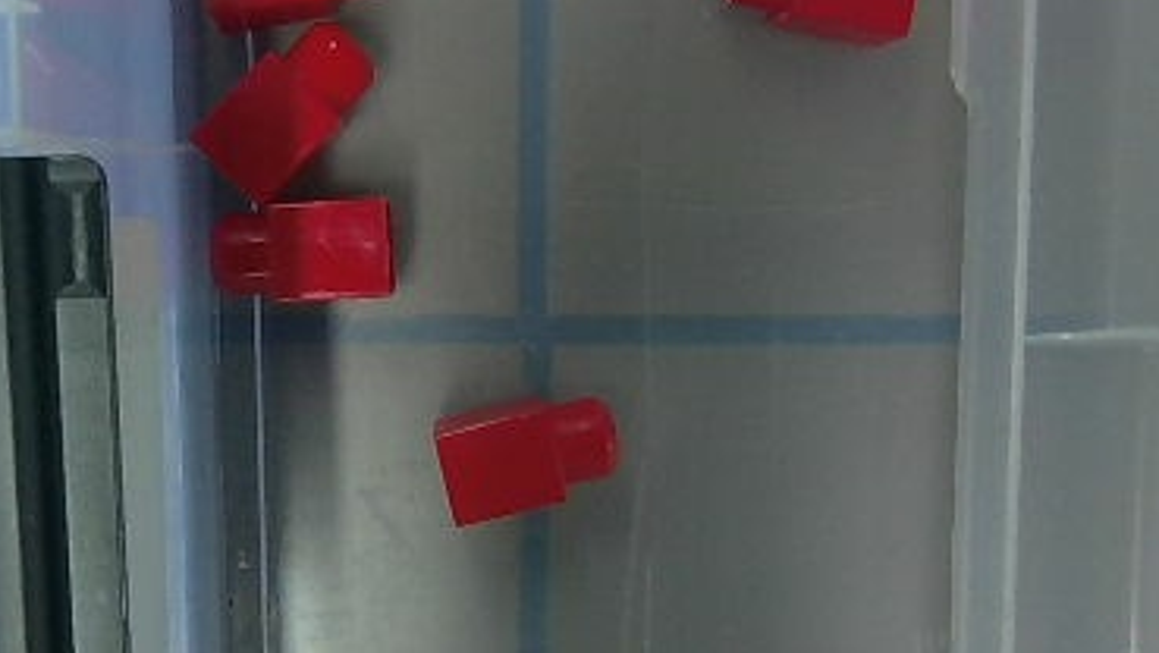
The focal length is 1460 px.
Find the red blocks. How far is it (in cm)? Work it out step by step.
Position in the image: (522, 456)
Edges: (441, 475), (616, 436)
Size in pixels = √((616 - 441)² + (475 - 436)²) = 179 px
Actual size ≈ 5.7 cm
Depth = focal length · actual size / size in pixels = 1460 · 5.7 / 179 = 46.5 cm
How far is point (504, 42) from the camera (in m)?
0.476
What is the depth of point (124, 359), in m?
0.335
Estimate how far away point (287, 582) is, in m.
0.494
